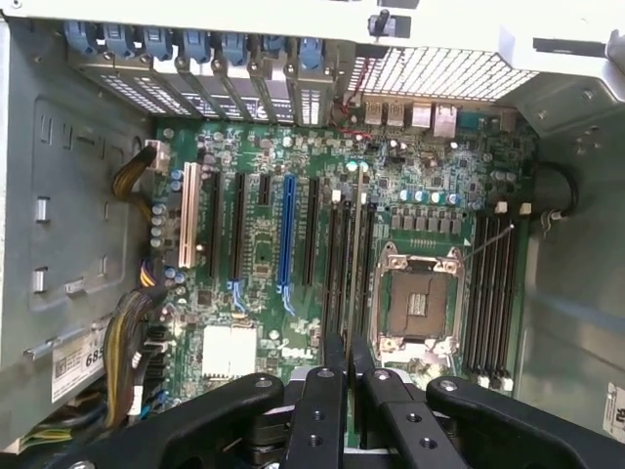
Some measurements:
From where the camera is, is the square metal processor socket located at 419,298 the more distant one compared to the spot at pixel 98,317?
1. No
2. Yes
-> 2. Yes
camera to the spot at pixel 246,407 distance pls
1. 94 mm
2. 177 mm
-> 1. 94 mm
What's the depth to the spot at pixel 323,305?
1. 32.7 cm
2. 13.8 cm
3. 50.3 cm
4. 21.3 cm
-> 1. 32.7 cm
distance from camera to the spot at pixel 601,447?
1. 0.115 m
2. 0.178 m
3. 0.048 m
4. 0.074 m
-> 4. 0.074 m
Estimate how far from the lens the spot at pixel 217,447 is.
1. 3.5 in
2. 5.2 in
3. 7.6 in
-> 1. 3.5 in
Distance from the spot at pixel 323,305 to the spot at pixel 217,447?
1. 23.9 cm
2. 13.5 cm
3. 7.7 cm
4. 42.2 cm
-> 1. 23.9 cm
